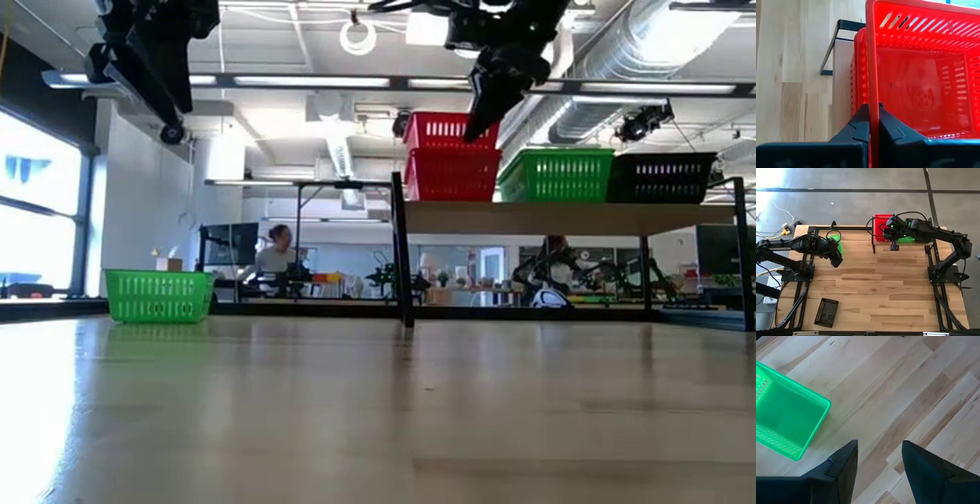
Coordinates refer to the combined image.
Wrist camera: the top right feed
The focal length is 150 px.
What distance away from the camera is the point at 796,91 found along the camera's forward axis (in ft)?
0.97

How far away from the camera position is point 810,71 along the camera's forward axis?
0.31m

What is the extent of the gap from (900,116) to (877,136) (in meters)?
0.10

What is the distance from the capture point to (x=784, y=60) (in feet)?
0.95

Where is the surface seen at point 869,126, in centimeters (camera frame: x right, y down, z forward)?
(0.0, 2.0, 7.2)

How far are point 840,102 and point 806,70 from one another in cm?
16.7

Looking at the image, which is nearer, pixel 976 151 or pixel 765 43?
pixel 976 151

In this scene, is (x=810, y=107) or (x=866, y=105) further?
(x=810, y=107)

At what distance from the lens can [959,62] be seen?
8.53 inches

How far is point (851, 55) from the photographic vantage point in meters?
0.19

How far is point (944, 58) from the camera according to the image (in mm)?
212

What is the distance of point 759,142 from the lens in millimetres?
259

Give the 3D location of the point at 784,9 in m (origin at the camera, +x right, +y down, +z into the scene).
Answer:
(-0.175, -0.156, 0.300)

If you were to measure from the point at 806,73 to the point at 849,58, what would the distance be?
157mm

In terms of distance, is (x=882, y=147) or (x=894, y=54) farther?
(x=894, y=54)

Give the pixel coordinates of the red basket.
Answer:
(858, 70)

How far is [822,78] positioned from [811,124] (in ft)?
0.33

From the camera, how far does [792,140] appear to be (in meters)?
0.28
